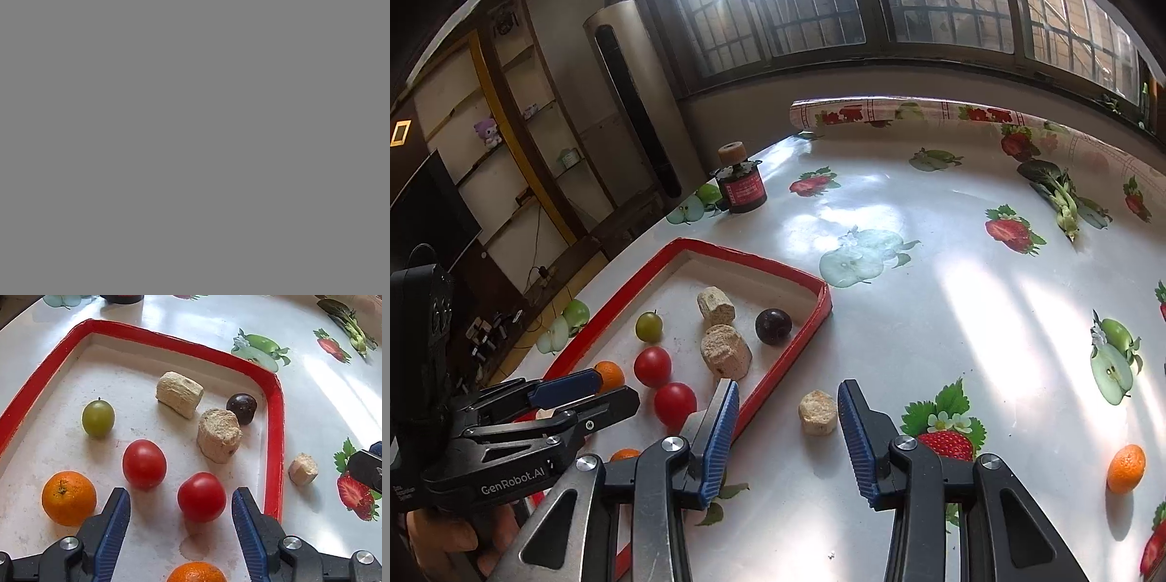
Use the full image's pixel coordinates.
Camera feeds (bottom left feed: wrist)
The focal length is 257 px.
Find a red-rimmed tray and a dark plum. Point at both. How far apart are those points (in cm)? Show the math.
Red-rimmed tray: pixel (277, 421), depth ≈ 21.0 cm
Dark plum: pixel (241, 409), depth ≈ 21.3 cm
Gap across the image ≈ 3.3 cm
Depth gap = 21.3 - 21.0 = 0.3 cm
Total distance = √(gap across the image² + depth gap²) = √(3.3² + 0.3²) = 3.3 cm
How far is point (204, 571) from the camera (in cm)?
12.7
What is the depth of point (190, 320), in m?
0.315
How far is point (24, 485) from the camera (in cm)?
15.9
